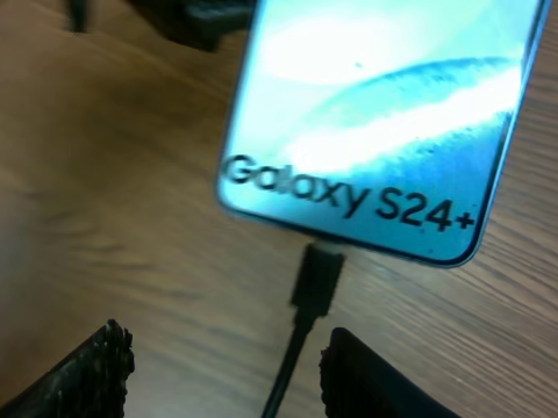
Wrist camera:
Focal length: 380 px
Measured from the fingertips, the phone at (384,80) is 3 in away.
